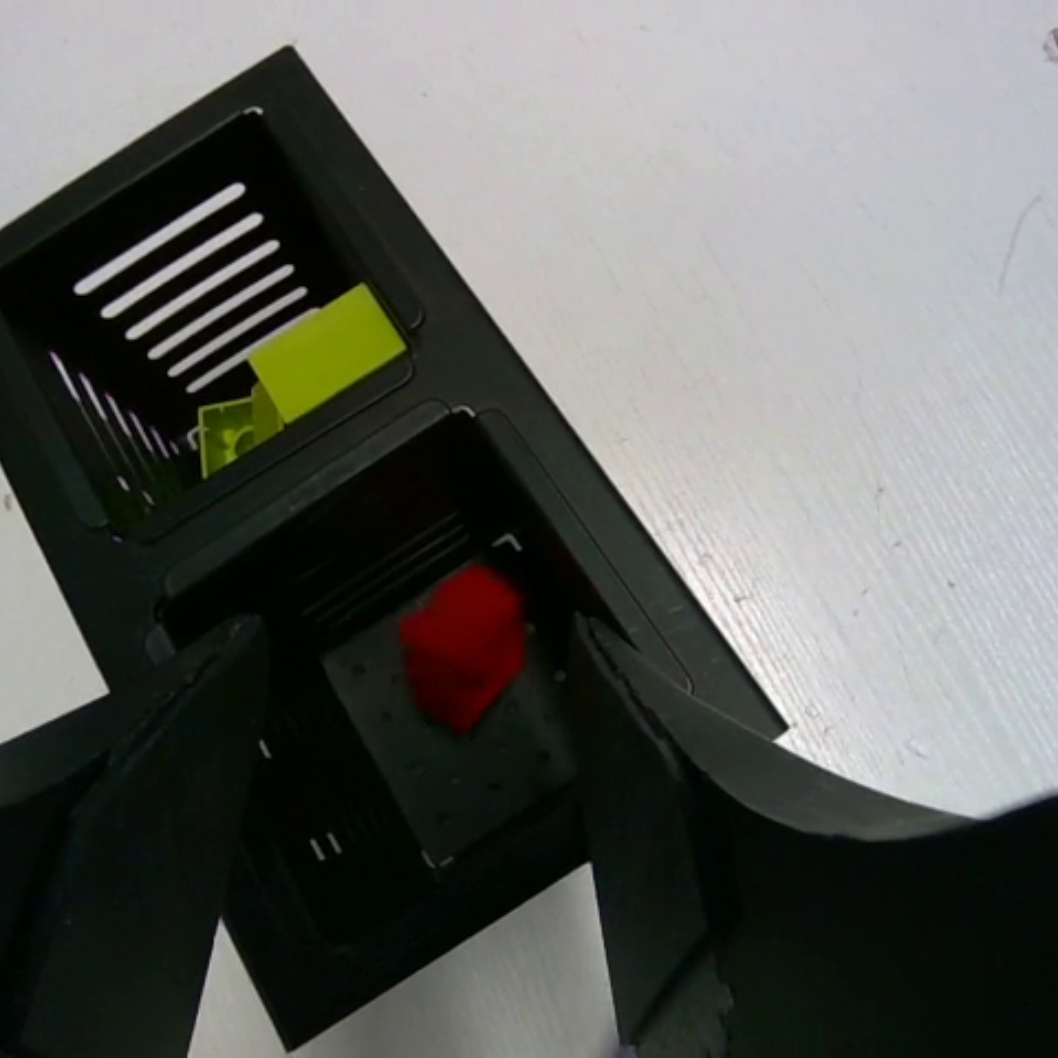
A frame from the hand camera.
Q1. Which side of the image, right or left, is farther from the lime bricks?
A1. right

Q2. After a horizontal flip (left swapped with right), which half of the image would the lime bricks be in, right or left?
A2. right

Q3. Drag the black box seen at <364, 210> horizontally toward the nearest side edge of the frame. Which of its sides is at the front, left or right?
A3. left

